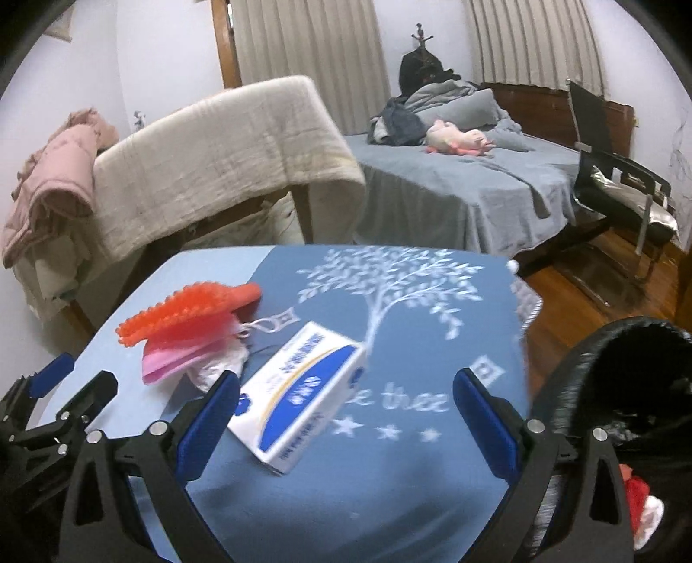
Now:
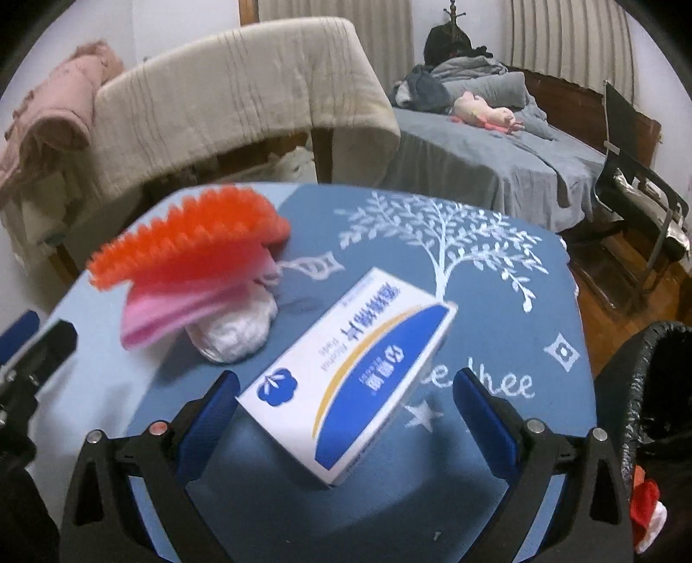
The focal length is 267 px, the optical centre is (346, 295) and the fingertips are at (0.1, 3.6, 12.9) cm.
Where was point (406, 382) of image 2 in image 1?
[317, 401]
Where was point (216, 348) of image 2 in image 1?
[207, 383]
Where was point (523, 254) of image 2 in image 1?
[458, 286]
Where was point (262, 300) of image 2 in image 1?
[235, 349]
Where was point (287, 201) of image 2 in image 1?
[261, 265]
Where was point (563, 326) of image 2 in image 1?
[490, 347]
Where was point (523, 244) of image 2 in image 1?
[460, 277]
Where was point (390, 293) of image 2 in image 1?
[318, 339]
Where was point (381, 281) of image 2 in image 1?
[312, 331]
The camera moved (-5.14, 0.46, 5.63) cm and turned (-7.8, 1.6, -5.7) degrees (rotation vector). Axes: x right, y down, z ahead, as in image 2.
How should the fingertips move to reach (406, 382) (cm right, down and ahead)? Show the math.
Match in image 1: (317, 401)
Lens distortion: small
With the camera's turn undone = (317, 401) rotated by (7.8, -1.6, 5.7) degrees = (303, 358)
Shift in x = 303 - 406 = -103 px
Pixels from centre = 303 - 346 = -43 px
Depth = (focal length × move right - pixels from centre × move ahead) / shift = (267 × (-5.14) - (-43) × 5.63) / (-103) = (-1372.38 - (-242.09)) / (-103) = -1130.29 / (-103) = 11.0 cm
Right of the camera ≈ 2.6 cm
Down from the camera ≈ 3.8 cm
From the fingertips = (right, down, depth) - fingertips = (2.6, 3.8, 11.0) - (0.1, 3.6, 12.9) = (2.5, 0.2, -1.9) cm
Would closing now pinch that exact spot? maybe
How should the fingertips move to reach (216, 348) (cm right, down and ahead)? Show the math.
Match in image 1: (207, 383)
Lens distortion: too large to triangulate
Estimated depth ≈ 13.6 cm
Right of the camera ≈ -7.3 cm
Down from the camera ≈ 3.0 cm
From the fingertips = (right, down, depth) - fingertips = (-7.3, 3.0, 13.6) - (0.1, 3.6, 12.9) = (-7.4, -0.6, 0.7) cm
Would closing now pinch that exact spot? no
